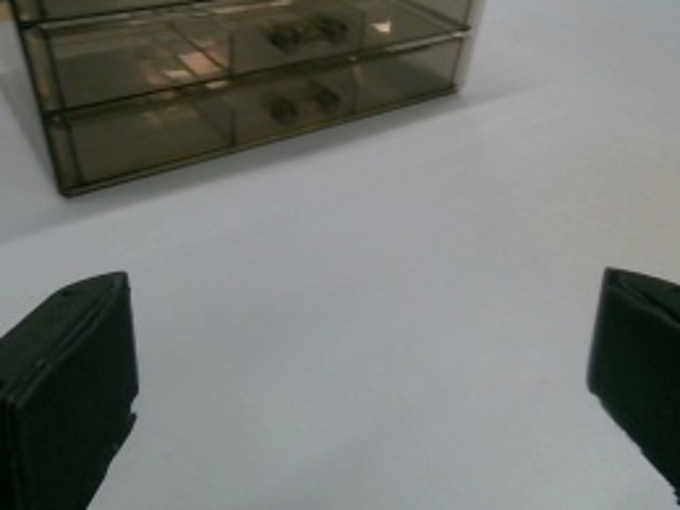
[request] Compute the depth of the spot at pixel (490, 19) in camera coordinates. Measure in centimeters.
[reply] around 45.6cm
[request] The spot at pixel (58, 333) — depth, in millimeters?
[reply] around 72mm
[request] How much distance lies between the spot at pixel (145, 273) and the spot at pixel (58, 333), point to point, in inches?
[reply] around 5.4in
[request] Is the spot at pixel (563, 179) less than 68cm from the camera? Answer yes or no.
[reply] yes
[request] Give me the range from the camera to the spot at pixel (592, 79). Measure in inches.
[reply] around 15.2in
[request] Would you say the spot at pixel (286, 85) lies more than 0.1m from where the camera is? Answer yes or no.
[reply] yes
